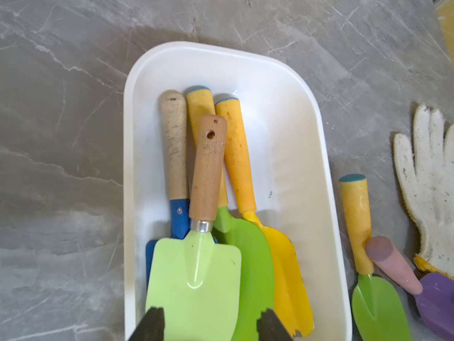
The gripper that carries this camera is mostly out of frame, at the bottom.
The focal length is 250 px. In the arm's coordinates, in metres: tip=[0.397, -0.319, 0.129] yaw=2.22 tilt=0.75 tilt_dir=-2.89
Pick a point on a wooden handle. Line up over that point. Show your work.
Wooden handle: pixel (213, 124)
Where the gripper would land: (159, 281)
Offset right in the image: about 0.031 m
Offset up in the image: about 0.112 m
Image right, in the arm's axes = (cos(yaw), sin(yaw)) = (cos(2.22), sin(2.22)) = (-0.605, 0.797)
Image up, in the arm's axes = (-sin(yaw), cos(yaw)) = (-0.797, -0.605)
Move = offset right * image right + offset up * image up = 0.031 * (-0.605, 0.797) + 0.112 * (-0.797, -0.605) = (-0.108, -0.043) m
New position = tip + move = (0.397, -0.319) + (-0.108, -0.043) = (0.289, -0.362) m
Distance to move = sqrt((-0.108)^2 + (-0.043)^2) = 0.116 m
Lined up to begin with (within 0.02 m)? 0.116 >= 0.02, so no
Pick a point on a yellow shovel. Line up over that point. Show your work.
Yellow shovel: pixel (291, 302)
Where the gripper would land: (159, 281)
Offset right in the image: about 0.106 m
Offset up in the image: about -0.018 m
Image right, in the arm's axes = (cos(yaw), sin(yaw)) = (cos(2.22), sin(2.22)) = (-0.605, 0.797)
Image up, in the arm's axes = (-sin(yaw), cos(yaw)) = (-0.797, -0.605)
Move = offset right * image right + offset up * image up = 0.106 * (-0.605, 0.797) + (-0.018) * (-0.797, -0.605) = (-0.050, 0.095) m
New position = tip + move = (0.397, -0.319) + (-0.050, 0.095) = (0.347, -0.224) m
Distance to move = sqrt((-0.050)^2 + 0.095^2) = 0.107 m
Lined up to begin with (within 0.02 m)? 0.107 >= 0.02, so no
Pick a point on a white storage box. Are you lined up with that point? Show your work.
White storage box: pixel (181, 65)
Where the gripper would land: (159, 281)
Offset right in the image: about 0.005 m
Offset up in the image: about 0.157 m
Image right, in the arm's axes = (cos(yaw), sin(yaw)) = (cos(2.22), sin(2.22)) = (-0.605, 0.797)
Image up, in the arm's axes = (-sin(yaw), cos(yaw)) = (-0.797, -0.605)
Move = offset right * image right + offset up * image up = 0.005 * (-0.605, 0.797) + 0.157 * (-0.797, -0.605) = (-0.128, -0.091) m
New position = tip + move = (0.397, -0.319) + (-0.128, -0.091) = (0.269, -0.410) m
Distance to move = sqrt((-0.128)^2 + (-0.091)^2) = 0.157 m
Lined up (within 0.02 m)? 0.157 >= 0.02, so no
